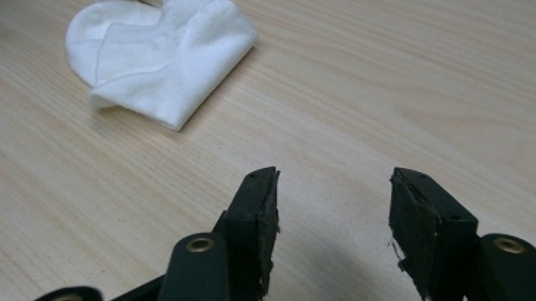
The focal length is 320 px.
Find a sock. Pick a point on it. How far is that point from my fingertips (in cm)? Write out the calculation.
Where the fingertips would meet: pixel (331, 190), depth ~ 11.2 cm
Sock: pixel (155, 60), depth ~ 16.7 cm
Forward = object depth - fingertip depth = 16.7 - 11.2 = 5.5 cm
Right of the fingertips ~ -8.9 cm
Down from the fingertips ~ -6.6 cm
Distance = sqrt(forward**2 + right**2 + down**2) = sqrt(5.5**2 + (-8.9)**2 + (-6.6)**2) = 12.4 cm
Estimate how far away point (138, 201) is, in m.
0.141
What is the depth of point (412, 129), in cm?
16.6
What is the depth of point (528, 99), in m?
0.180
